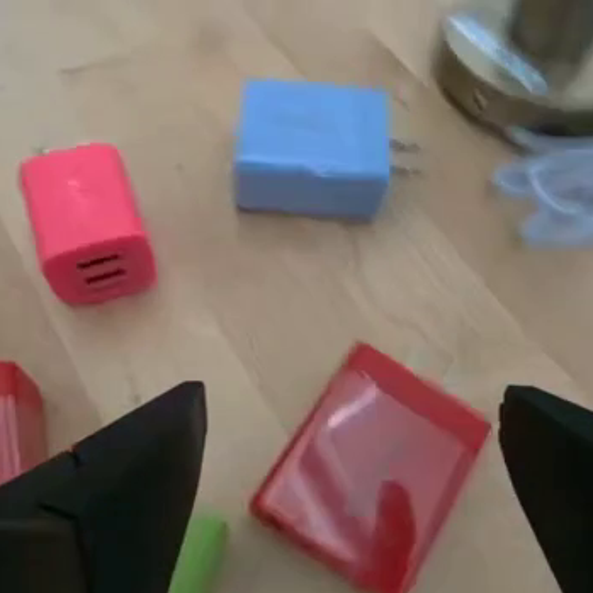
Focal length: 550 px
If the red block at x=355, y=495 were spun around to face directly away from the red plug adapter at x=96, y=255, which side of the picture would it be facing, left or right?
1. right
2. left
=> 1
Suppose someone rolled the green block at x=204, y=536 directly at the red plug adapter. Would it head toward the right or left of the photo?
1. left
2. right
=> 1
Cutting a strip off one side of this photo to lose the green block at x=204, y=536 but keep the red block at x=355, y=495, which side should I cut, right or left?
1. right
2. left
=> 2
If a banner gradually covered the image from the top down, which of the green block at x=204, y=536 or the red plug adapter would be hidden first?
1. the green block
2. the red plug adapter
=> 2
